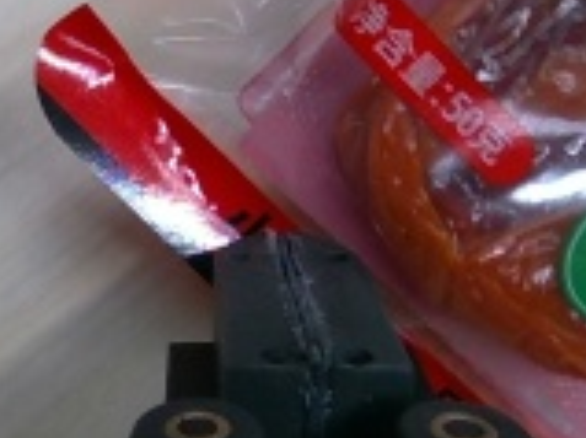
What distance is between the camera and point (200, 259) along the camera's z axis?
0.094 metres

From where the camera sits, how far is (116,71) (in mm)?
91

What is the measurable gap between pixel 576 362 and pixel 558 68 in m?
0.032

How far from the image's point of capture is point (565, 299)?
0.288ft

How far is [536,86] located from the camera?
0.088 meters

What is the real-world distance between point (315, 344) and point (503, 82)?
0.116 feet

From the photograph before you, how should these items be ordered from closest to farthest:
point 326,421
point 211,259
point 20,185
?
1. point 326,421
2. point 211,259
3. point 20,185

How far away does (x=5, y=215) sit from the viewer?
120mm

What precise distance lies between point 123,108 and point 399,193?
3.3cm

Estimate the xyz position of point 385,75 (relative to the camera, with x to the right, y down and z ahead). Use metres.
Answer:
(0.010, -0.015, 0.088)

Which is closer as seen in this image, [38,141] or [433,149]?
[433,149]

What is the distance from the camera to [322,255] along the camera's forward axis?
0.089 m

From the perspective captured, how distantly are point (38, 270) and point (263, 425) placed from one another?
0.060 metres

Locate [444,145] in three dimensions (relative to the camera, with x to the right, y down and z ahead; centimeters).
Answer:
(1.6, -0.8, 8.7)

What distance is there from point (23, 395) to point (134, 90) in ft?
0.163

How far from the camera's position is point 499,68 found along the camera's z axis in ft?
0.288

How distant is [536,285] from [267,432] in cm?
3.4

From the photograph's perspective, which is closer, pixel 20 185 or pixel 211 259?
pixel 211 259

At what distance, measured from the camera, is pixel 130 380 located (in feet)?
0.381

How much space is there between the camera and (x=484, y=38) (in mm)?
88

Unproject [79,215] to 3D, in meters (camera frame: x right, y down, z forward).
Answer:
(-0.034, -0.001, 0.123)

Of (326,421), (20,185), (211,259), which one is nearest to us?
(326,421)

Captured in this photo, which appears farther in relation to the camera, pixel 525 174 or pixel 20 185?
pixel 20 185
